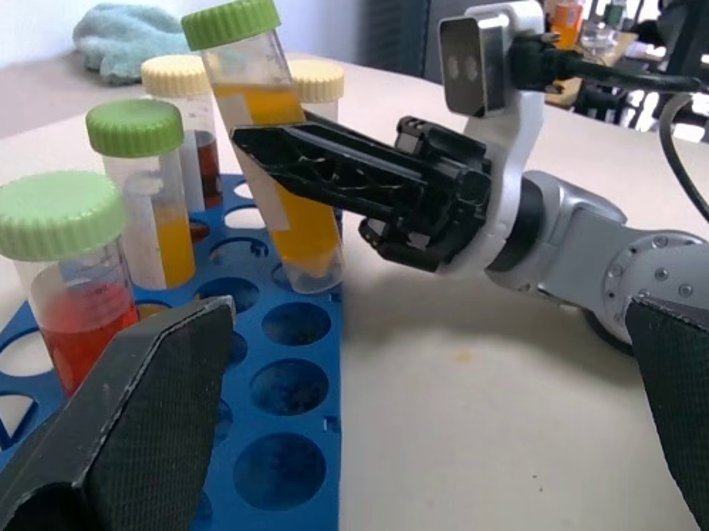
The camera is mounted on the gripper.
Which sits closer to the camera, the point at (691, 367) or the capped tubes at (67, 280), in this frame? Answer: the point at (691, 367)
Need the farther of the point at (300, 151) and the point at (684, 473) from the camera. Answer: the point at (300, 151)
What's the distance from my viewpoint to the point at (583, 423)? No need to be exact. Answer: 24 centimeters
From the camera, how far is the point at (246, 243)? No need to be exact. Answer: 28 centimeters
